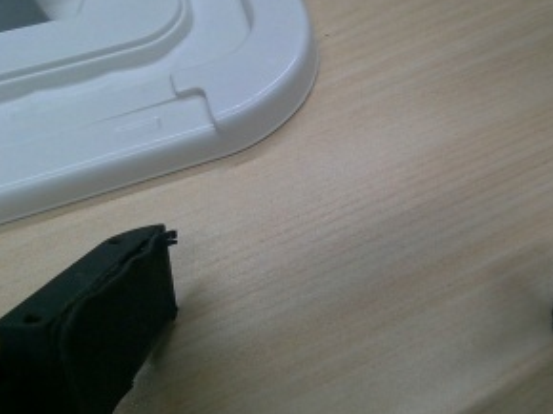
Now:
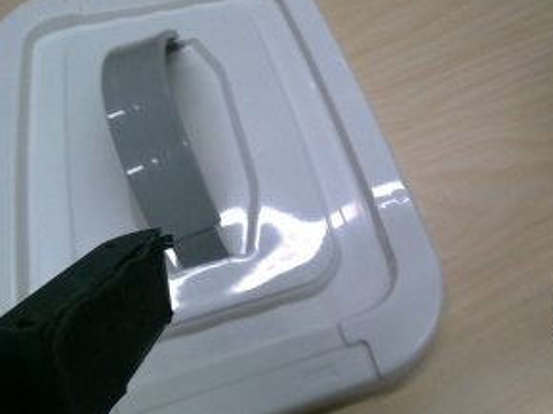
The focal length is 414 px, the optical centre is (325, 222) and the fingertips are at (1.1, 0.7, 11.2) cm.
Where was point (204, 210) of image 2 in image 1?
out of view
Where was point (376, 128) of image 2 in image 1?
out of view
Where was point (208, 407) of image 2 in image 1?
out of view
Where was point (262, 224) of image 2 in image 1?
out of view
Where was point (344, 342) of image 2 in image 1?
[175, 94]
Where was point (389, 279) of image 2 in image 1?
[247, 32]
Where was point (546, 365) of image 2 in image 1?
[447, 129]
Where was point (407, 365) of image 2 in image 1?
[253, 113]
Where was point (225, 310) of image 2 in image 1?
[34, 71]
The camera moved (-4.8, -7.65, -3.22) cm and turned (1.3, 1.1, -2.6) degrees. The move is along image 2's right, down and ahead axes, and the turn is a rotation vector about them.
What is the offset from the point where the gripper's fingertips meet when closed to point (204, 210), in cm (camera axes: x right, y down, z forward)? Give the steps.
Same point in image 1: out of view, so can't triangulate
Depth: about 14.7 cm
Right of the camera = (x - centre x) * depth / focal length = (204 - 325) * 14.7 / 414 = -4.3 cm
Down from the camera = (y - centre y) * depth / focal length = (210 - 222) * 14.7 / 414 = -0.4 cm
From the fingertips = (right, down, depth) - fingertips = (-4.3, -0.4, 14.7) - (1.1, 0.7, 11.2) = (-5.4, -1.1, 3.5) cm
Would closing now pinch that exact spot? no
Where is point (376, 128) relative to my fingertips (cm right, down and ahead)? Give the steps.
Same point in image 1: out of view, so can't triangulate
Depth: about 18.8 cm
Right of the camera = (x - centre x) * depth / focal length = (376 - 325) * 18.8 / 414 = 2.3 cm
Down from the camera = (y - centre y) * depth / focal length = (128 - 222) * 18.8 / 414 = -4.3 cm
From the fingertips = (right, down, depth) - fingertips = (2.3, -4.3, 18.8) - (1.1, 0.7, 11.2) = (1.2, -5.0, 7.6) cm
Would closing now pinch that exact spot? no
